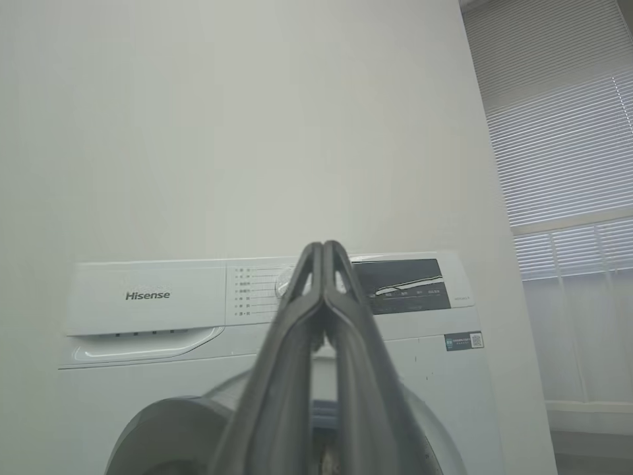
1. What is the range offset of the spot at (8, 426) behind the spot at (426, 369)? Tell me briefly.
Relative to the spot at (426, 369), the spot at (8, 426) is further back by 27.7 centimeters.
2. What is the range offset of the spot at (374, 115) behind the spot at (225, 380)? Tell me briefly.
Relative to the spot at (225, 380), the spot at (374, 115) is further back by 80.6 centimeters.
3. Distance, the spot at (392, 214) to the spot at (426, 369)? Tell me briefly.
The distance of the spot at (392, 214) from the spot at (426, 369) is about 73.2 centimeters.
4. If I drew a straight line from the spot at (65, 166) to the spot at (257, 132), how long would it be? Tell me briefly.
The spot at (257, 132) lies at a distance from the spot at (65, 166) of about 59.0 centimeters.
